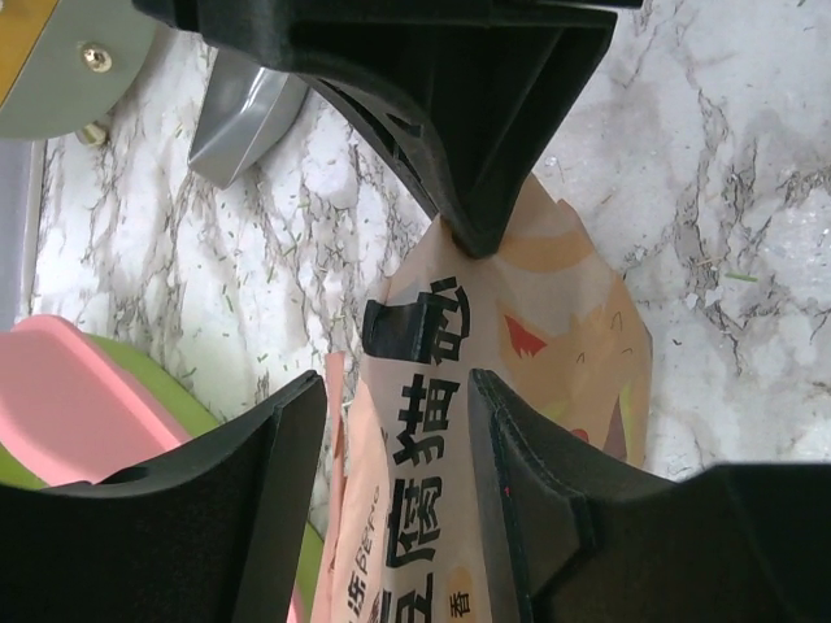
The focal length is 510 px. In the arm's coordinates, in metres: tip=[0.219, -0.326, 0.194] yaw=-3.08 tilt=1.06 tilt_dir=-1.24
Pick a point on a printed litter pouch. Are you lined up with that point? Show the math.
Printed litter pouch: at (540, 314)
Going straight down, the gripper lands at: (404, 381)
Error right in the image ≈ 0.030 m
Error up in the image ≈ 0.025 m
Image right, in the arm's axes = (cos(yaw), sin(yaw)) = (cos(-3.08), sin(-3.08)) = (-0.998, -0.062)
Image up, in the arm's axes = (-sin(yaw), cos(yaw)) = (0.062, -0.998)
Move = error right * image right + error up * image up = 0.030 * (-0.998, -0.062) + 0.025 * (0.062, -0.998) = (-0.028, -0.027) m
Target = tip + move = (0.219, -0.326) + (-0.028, -0.027) = (0.191, -0.353) m
Distance to move = sqrt((-0.028)^2 + (-0.027)^2) = 0.039 m
Lined up (within 0.02 m)? 0.039 >= 0.02, so no
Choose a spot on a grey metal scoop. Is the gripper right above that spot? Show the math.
Grey metal scoop: at (252, 104)
Going straight down, the gripper lands at: (404, 381)
Error right in the image ≈ -0.221 m
Error up in the image ≈ 0.228 m
Image right, in the arm's axes = (cos(yaw), sin(yaw)) = (cos(-3.08), sin(-3.08)) = (-0.998, -0.062)
Image up, in the arm's axes = (-sin(yaw), cos(yaw)) = (0.062, -0.998)
Move = error right * image right + error up * image up = -0.221 * (-0.998, -0.062) + 0.228 * (0.062, -0.998) = (0.235, -0.214) m
Target = tip + move = (0.219, -0.326) + (0.235, -0.214) = (0.454, -0.540) m
Distance to move = sqrt(0.235^2 + (-0.214)^2) = 0.318 m
Lined up (within 0.02 m)? 0.318 >= 0.02, so no
